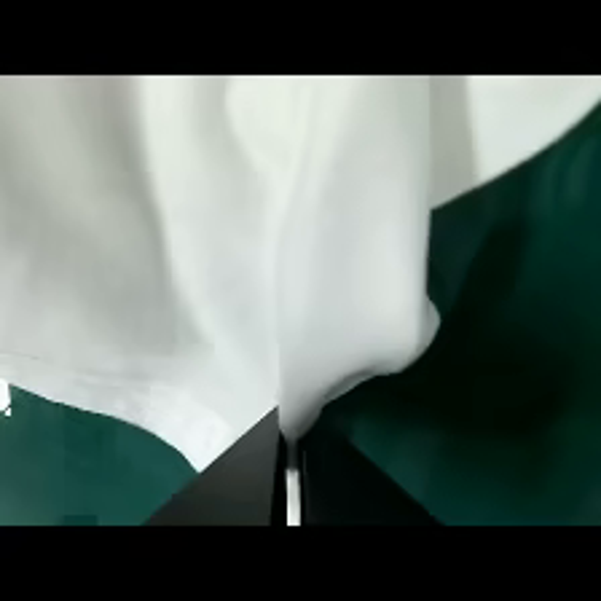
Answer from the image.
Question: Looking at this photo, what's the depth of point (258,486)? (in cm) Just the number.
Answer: 11.8

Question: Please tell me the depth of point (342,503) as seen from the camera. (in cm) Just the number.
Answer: 11.0

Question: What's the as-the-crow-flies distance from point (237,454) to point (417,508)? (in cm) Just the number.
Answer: 4.1

